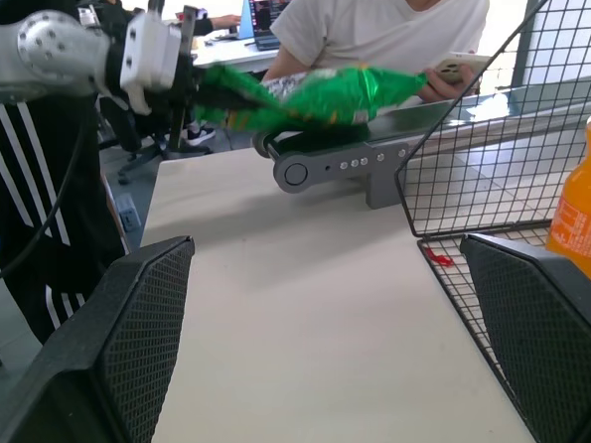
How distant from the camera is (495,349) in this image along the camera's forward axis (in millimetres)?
86

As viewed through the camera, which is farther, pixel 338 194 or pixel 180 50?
pixel 338 194

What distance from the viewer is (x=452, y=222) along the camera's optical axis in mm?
383

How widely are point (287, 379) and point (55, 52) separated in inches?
12.48

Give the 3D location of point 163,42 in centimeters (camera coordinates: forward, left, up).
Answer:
(29.8, 10.1, 13.7)

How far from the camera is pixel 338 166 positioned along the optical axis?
0.383m

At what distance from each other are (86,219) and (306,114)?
0.587 m

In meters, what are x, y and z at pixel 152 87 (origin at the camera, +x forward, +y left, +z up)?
(0.305, 0.112, 0.105)

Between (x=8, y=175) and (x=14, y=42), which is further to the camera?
(x=8, y=175)

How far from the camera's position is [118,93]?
0.340 metres

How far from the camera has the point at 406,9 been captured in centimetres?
84.8

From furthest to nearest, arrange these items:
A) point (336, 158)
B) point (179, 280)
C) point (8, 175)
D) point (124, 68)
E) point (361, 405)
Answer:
1. point (8, 175)
2. point (336, 158)
3. point (124, 68)
4. point (361, 405)
5. point (179, 280)

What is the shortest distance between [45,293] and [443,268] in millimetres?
763

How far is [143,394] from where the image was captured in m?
0.067

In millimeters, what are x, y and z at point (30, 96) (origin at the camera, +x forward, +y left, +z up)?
(359, 247, 116)

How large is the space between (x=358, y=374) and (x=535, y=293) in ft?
0.627

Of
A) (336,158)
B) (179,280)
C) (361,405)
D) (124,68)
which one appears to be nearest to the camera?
(179,280)

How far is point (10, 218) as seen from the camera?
705 mm

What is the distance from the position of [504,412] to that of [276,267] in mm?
197

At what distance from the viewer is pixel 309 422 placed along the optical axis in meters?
0.219

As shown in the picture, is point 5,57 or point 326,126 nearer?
point 5,57

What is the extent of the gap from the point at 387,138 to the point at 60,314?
2.464 feet

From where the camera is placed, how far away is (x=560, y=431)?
0.065 metres
